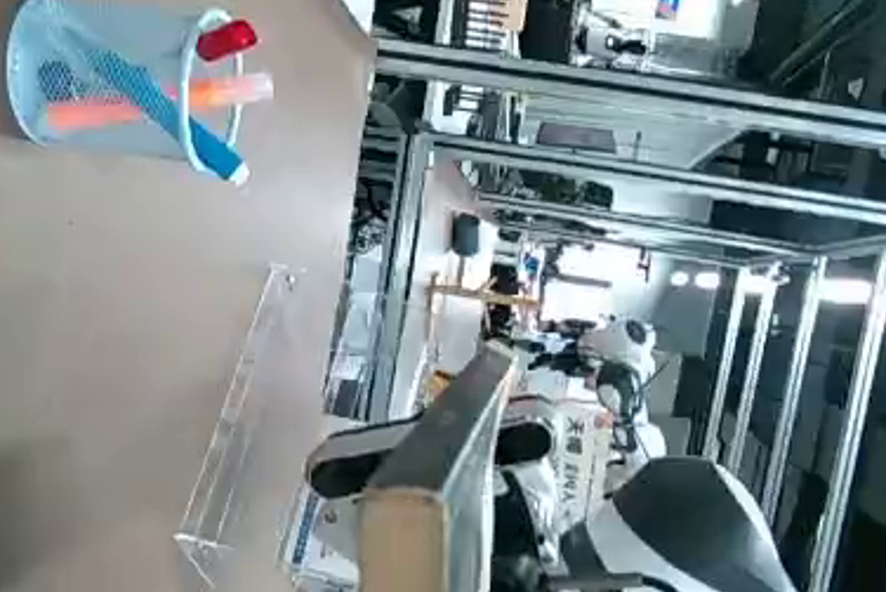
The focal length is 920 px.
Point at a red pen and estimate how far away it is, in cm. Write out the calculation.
Location: (229, 38)
Endpoints: (197, 51), (254, 29)
Size in pixels = √((254 − 197)² + (51 − 29)²) = 61 px
Actual size ≈ 3.2 cm
Distance from the camera = focal length × actual size ÷ size in pixels = 920 × 3.2 ÷ 61 = 48.3 cm
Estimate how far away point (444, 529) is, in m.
0.119
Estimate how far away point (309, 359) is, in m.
1.209
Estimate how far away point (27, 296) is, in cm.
53.1
